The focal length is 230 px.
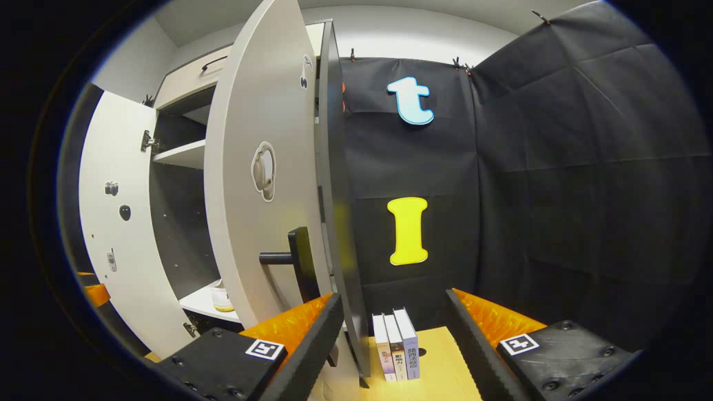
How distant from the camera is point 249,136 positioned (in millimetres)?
139

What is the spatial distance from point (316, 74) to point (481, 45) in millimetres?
1292

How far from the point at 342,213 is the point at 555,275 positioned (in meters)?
0.73

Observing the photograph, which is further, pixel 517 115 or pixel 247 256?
pixel 517 115

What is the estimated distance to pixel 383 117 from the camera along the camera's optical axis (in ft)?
2.84

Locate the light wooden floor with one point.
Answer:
(427, 397)

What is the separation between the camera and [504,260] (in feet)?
2.37

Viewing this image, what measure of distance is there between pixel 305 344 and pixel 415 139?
2.986 ft

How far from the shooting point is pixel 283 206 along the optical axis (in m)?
0.20

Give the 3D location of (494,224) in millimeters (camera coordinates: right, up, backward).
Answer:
(570, -121, -781)

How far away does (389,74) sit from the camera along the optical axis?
34.46 inches

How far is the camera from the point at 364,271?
0.87 meters

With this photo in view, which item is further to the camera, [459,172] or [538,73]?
[459,172]

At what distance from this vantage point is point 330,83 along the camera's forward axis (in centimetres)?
38.3

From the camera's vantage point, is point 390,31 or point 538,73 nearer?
point 538,73

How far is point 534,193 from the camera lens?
1.901 feet

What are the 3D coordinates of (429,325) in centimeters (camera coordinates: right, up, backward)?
(33.3, -70.5, -88.0)

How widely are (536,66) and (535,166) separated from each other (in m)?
0.43
